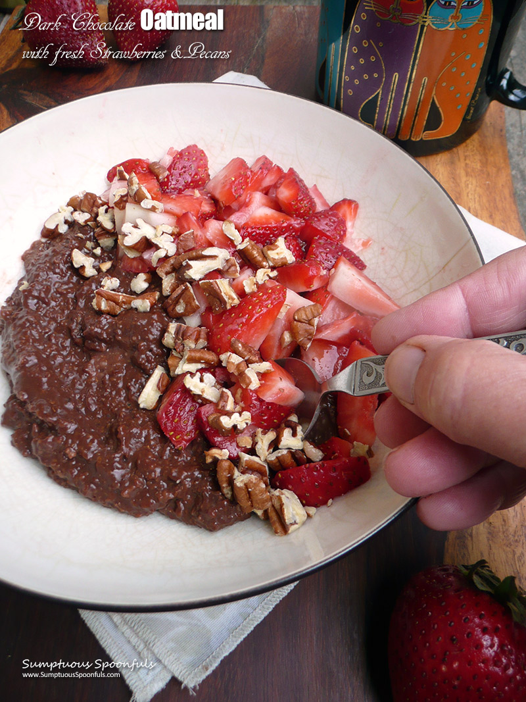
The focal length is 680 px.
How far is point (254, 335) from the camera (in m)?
0.20
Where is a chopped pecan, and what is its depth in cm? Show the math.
Position in the image: (285, 512)
Endpoints: (283, 490), (289, 533)
Size in pixels = √((289 − 283)² + (533 − 490)²) = 43 px
Real size ≈ 1.1 cm
Distance from the camera = focal length × real size ÷ size in pixels = 680 × 1.1 ÷ 43 = 17.4 cm
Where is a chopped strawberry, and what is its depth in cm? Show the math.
Position in the image: (356, 406)
Endpoints: (356, 341), (358, 441)
Size in pixels = √((358 − 356)² + (441 − 341)²) = 100 px
Real size ≈ 2.8 cm
Distance from the camera = focal length × real size ÷ size in pixels = 680 × 2.8 ÷ 100 = 19.0 cm
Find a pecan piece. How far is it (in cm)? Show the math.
Position in the image: (305, 324)
Endpoints: (298, 345), (315, 302)
Size in pixels = √((315 − 298)² + (345 − 302)²) = 46 px
Real size ≈ 1.3 cm
Distance from the camera = focal length × real size ÷ size in pixels = 680 × 1.3 ÷ 46 = 19.2 cm
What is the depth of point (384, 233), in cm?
22.1
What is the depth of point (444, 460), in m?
0.16
